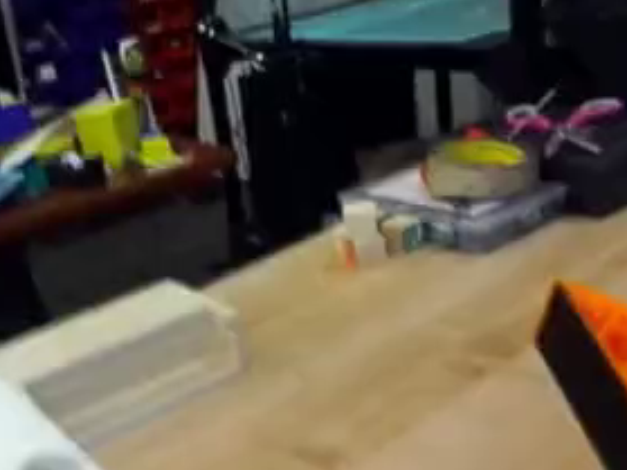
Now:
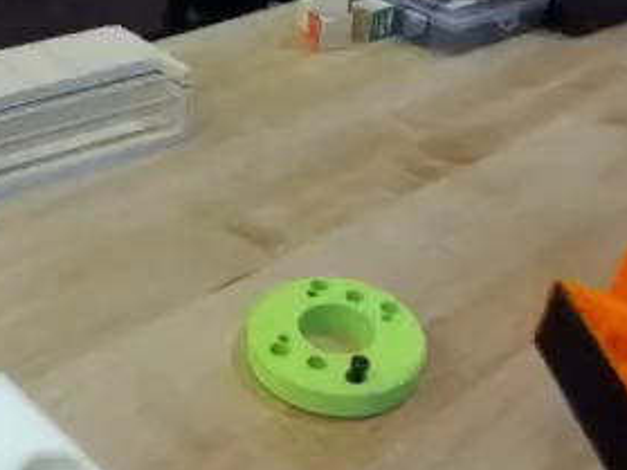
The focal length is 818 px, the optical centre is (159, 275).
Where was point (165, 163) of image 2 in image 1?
[226, 397]
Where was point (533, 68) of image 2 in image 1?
[565, 254]
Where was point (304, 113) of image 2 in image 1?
[350, 331]
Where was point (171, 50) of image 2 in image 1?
[218, 296]
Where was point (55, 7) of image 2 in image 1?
[126, 253]
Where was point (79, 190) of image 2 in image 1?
[150, 434]
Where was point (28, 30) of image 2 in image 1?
[104, 277]
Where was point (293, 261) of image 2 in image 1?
out of view
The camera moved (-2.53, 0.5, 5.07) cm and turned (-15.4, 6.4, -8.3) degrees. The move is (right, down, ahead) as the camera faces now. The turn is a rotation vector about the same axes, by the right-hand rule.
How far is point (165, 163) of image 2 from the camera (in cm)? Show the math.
Match in image 1: (226, 397)
Lens distortion: small
With the camera's turn undone = (226, 397) rotated by (15.4, -6.4, 8.3) degrees = (132, 178)
Shift in x = 132 - 165 = -33 px
Pixels from centre = 132 - 159 = -27 px
Depth = (focal length · move right - pixels from centre · move ahead) / shift = (818 · (-2.53) - (-27) · 5.07) / (-33) = (-2069.54 - (-136.89)) / (-33) = -1932.65 / (-33) = 58.6 cm
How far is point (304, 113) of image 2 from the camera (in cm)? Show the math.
Match in image 1: (350, 331)
Lens distortion: small
With the camera's turn undone = (350, 331) rotated by (15.4, -6.4, 8.3) degrees = (263, 131)
Shift in x = 263 - 304 = -41 px
Pixels from centre = 263 - 159 = 104 px
Depth = (focal length · move right - pixels from centre · move ahead) / shift = (818 · (-2.53) - 104 · 5.07) / (-41) = (-2069.54 - 527.28) / (-41) = -2596.82 / (-41) = 63.3 cm
